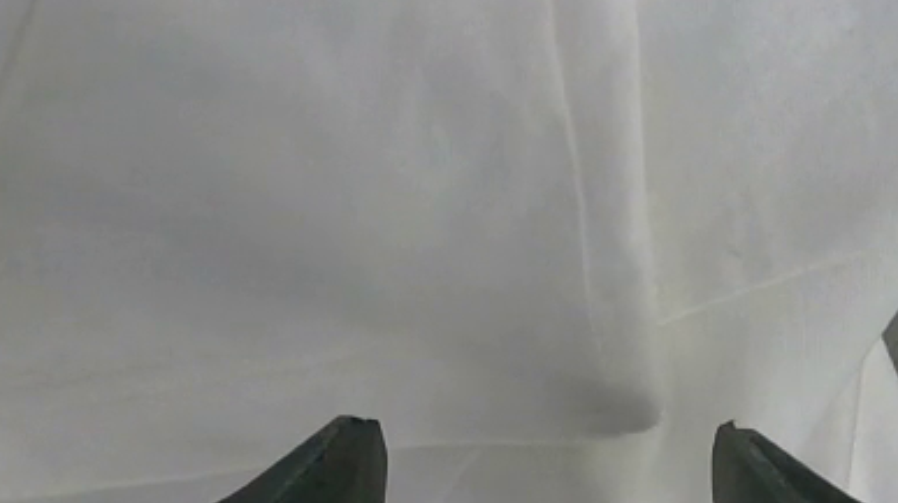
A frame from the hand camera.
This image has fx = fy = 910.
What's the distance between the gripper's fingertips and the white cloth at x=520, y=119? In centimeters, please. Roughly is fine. 6
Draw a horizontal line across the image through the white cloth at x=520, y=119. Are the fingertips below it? yes
